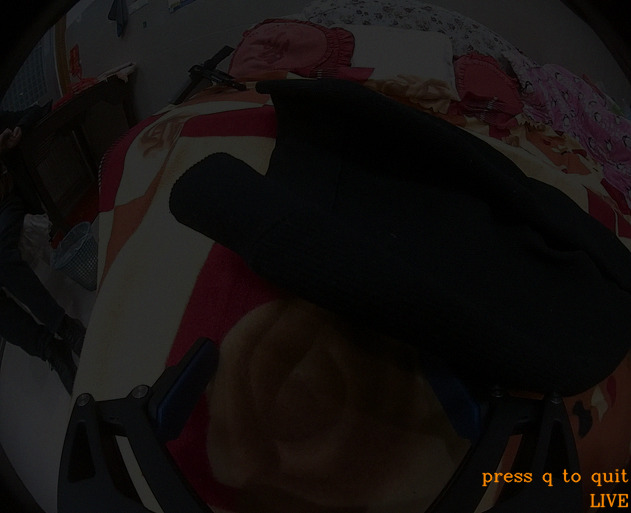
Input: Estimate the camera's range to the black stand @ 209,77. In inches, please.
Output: 18.3in
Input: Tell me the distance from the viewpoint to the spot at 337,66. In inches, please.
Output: 21.0in
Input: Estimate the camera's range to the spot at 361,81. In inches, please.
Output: 19.8in
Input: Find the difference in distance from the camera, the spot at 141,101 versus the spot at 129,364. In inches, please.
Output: 37.3in
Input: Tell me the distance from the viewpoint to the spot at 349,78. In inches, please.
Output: 20.4in
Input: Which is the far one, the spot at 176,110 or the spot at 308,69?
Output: the spot at 308,69
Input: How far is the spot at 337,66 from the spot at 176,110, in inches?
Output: 18.2in
